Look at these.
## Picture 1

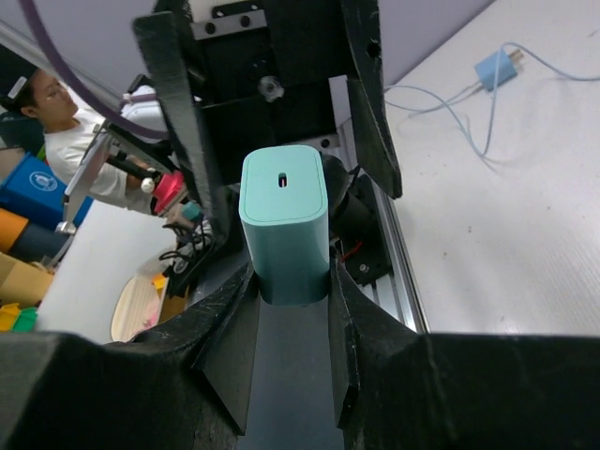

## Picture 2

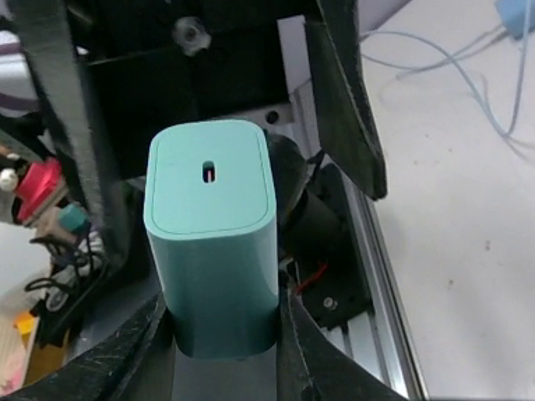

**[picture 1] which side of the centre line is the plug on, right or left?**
right

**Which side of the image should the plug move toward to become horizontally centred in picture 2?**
left

